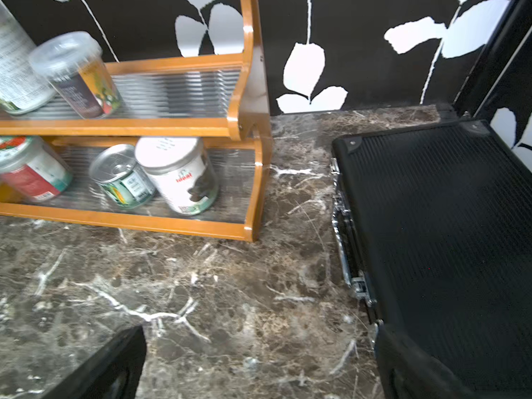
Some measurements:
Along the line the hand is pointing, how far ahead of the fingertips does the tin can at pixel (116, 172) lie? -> 26.5cm.
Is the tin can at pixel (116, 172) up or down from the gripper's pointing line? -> Down.
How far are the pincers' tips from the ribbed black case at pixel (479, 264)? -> 25.0cm.
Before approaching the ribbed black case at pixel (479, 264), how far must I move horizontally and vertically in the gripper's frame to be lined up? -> Right by 21.1cm, down by 6.4cm.
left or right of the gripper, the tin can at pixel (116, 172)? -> Left.
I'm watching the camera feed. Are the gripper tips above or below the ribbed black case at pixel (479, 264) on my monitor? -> Below.
